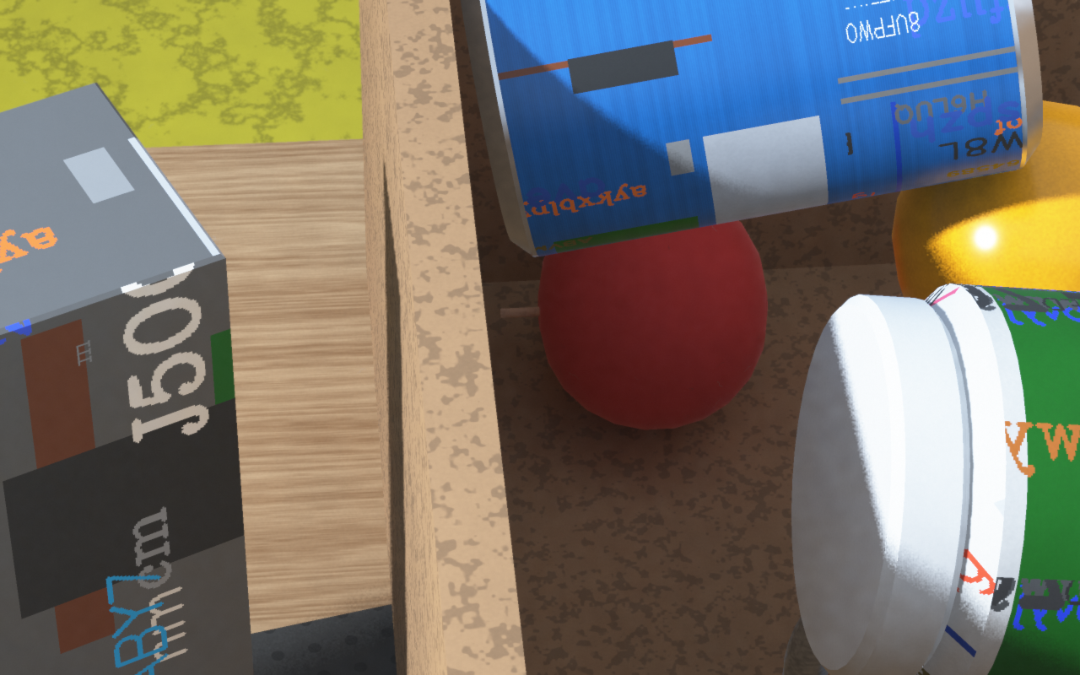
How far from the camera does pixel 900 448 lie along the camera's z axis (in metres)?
0.582

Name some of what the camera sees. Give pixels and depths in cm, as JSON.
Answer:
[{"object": "jar", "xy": [942, 485], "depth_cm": 58.2}]

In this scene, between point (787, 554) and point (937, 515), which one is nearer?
point (937, 515)

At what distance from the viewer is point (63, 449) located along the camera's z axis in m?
0.603

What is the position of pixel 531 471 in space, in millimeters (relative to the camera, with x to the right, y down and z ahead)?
(-2, 35, 831)

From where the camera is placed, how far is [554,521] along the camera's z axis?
817mm

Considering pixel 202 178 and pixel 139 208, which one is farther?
pixel 202 178

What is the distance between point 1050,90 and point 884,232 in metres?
0.062

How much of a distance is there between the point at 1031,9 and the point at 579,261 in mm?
208

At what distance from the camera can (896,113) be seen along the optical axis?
62.9cm

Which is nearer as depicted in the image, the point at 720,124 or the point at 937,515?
the point at 937,515

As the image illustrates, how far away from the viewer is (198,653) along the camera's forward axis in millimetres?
659

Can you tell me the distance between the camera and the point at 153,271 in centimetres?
58.9

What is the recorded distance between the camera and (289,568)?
0.808m

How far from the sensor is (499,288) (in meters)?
0.883

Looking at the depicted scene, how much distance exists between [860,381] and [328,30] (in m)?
1.875

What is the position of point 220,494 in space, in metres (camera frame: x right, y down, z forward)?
(-0.063, 0.031, 0.632)

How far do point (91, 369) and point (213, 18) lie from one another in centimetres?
189.2
